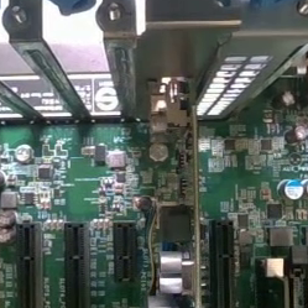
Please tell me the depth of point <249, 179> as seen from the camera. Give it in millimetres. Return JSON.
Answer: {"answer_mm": 213}
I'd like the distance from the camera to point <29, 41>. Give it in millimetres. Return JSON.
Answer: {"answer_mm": 106}
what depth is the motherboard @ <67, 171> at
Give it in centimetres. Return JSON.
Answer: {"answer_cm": 21}
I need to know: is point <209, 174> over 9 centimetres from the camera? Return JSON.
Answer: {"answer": true}
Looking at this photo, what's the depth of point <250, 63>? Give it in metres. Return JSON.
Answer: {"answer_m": 0.13}
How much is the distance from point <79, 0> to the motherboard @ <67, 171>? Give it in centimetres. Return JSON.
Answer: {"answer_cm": 12}
